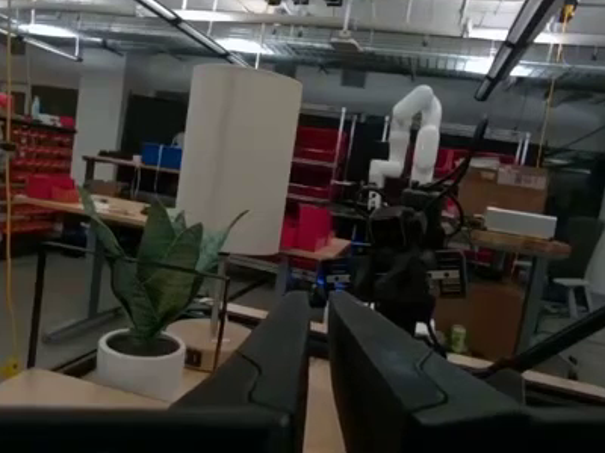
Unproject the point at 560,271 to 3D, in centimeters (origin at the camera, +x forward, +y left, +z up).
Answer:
(348.3, -179.8, -31.4)

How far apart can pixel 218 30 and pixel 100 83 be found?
129.1cm

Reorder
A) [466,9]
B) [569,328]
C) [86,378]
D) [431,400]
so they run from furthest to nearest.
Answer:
1. [466,9]
2. [569,328]
3. [86,378]
4. [431,400]

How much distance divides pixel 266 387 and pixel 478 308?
2748 millimetres

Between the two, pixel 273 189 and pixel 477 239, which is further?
pixel 477 239

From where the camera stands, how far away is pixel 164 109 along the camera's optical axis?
15.769 ft

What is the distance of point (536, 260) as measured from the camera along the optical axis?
2431mm

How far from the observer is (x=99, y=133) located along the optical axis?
4.805 meters

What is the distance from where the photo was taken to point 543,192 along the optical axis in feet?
8.533

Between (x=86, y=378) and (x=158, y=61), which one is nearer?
(x=86, y=378)

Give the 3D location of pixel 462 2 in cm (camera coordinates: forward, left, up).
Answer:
(437.9, -140.0, 198.0)

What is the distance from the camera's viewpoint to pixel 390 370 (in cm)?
7.1

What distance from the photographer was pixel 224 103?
63.2cm

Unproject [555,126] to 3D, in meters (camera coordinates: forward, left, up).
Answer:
(4.712, -2.384, 0.948)

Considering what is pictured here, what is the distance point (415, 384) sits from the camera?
6.6cm

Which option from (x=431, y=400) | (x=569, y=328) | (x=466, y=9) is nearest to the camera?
(x=431, y=400)

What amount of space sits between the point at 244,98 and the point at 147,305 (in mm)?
292

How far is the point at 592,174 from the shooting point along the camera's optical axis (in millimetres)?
4702

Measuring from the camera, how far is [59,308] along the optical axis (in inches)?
114.49

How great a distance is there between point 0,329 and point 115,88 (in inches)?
118.78

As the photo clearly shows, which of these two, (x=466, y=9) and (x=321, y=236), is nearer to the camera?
(x=321, y=236)

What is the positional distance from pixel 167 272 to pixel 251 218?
0.192m

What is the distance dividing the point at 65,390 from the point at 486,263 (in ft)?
8.743
